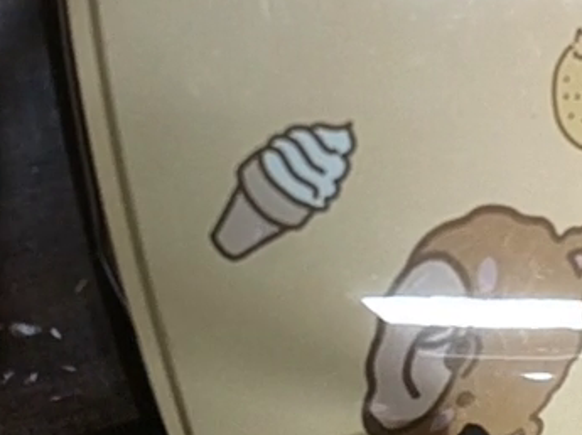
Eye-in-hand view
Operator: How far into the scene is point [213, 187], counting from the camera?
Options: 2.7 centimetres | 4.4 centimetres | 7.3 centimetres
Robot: 7.3 centimetres
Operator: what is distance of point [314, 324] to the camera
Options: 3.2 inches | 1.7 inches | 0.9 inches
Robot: 3.2 inches
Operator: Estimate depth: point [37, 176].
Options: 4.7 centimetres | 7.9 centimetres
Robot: 7.9 centimetres
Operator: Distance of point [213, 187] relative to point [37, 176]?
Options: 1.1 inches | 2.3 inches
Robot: 1.1 inches
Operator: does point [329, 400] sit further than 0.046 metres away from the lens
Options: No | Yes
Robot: Yes
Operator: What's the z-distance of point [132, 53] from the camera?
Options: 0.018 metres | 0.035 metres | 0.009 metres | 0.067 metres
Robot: 0.067 metres
